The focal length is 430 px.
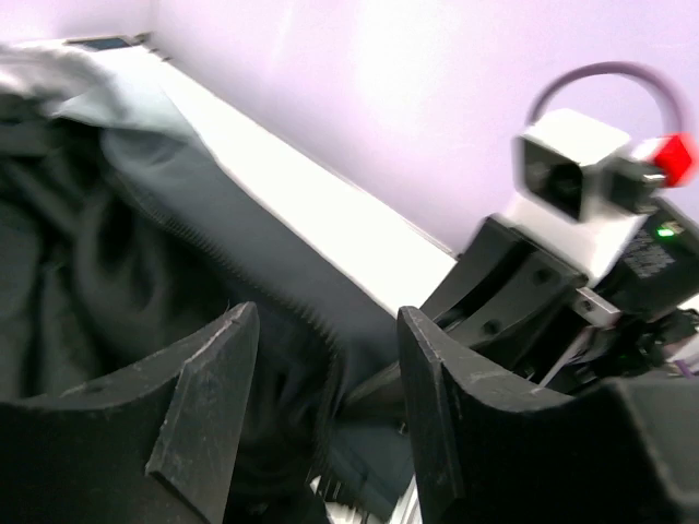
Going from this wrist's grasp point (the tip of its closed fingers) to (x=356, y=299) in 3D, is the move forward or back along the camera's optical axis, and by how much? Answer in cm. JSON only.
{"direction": "forward", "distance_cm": 6.3}

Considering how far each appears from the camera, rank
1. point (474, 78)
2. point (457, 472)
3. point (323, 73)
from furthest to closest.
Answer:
1. point (323, 73)
2. point (474, 78)
3. point (457, 472)

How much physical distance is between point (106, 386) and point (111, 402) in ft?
0.046

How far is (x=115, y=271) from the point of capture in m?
0.275

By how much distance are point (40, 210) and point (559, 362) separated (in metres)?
0.336

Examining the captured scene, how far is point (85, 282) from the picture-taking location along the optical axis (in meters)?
0.266

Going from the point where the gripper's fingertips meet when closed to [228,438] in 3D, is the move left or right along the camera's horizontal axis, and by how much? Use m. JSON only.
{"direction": "left", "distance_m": 0.025}

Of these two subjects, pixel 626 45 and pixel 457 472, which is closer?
pixel 457 472

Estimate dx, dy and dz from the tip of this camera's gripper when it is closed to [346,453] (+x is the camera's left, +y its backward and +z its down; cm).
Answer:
(-0.8, -3.6, 6.5)

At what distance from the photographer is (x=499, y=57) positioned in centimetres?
54.7

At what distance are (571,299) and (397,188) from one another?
0.522 metres

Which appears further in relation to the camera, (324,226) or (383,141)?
(383,141)

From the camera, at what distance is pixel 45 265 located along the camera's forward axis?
11.02 inches

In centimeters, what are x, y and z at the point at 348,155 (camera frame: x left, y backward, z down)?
(-1.2, -70.6, -18.2)

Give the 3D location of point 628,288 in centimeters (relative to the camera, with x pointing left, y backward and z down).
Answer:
(-16.8, -24.9, 1.3)

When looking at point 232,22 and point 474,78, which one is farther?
point 232,22

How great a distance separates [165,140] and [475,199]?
479 millimetres

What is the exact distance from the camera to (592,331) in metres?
0.207

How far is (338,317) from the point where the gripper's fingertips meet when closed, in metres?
0.048

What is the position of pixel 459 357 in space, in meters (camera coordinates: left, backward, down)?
(-0.026, -0.096, 0.021)

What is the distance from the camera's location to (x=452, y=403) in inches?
2.93

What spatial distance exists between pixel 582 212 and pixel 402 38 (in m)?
0.482

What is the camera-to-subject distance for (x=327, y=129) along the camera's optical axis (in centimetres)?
69.9

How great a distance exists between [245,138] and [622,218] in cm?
54.5

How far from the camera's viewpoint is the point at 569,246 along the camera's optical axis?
0.205m

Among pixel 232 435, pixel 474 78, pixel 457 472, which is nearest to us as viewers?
pixel 457 472

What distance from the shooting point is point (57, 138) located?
0.329 meters
